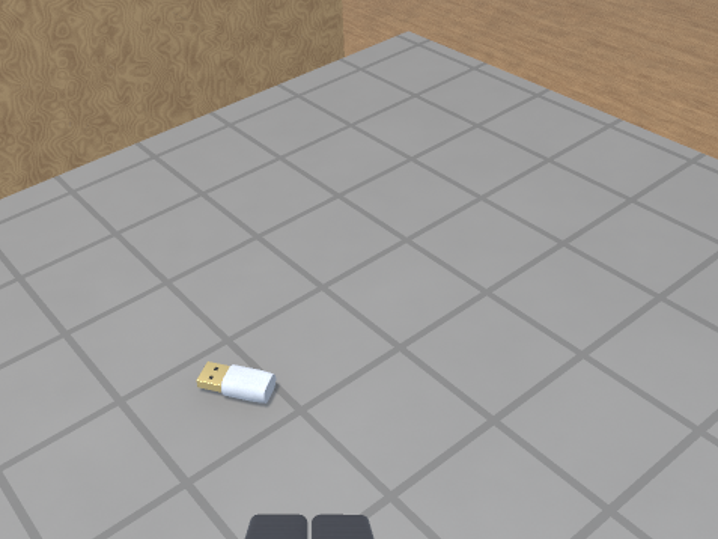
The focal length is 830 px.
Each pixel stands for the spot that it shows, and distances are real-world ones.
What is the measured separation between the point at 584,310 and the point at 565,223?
0.068m

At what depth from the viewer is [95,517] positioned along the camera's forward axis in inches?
12.12

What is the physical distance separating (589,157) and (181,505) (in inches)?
12.16

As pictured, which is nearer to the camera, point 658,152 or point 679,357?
point 679,357

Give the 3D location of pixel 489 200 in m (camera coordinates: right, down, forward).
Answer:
(0.071, -0.037, 0.458)

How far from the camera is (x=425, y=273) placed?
1.353 feet

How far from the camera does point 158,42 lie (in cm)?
60.5

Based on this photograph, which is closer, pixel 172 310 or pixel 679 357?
pixel 679 357

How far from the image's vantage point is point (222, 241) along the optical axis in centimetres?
43.8

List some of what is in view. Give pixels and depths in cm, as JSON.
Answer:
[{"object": "plug", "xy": [237, 381], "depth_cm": 34.7}]

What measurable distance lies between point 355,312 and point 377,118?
7.26 inches

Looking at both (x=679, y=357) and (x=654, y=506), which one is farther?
(x=679, y=357)

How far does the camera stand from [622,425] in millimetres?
336

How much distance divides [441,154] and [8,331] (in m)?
0.262

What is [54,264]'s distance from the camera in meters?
0.428

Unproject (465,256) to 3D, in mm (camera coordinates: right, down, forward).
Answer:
(54, -6, 421)

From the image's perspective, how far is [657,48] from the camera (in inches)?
95.83

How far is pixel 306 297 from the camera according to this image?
0.401 metres
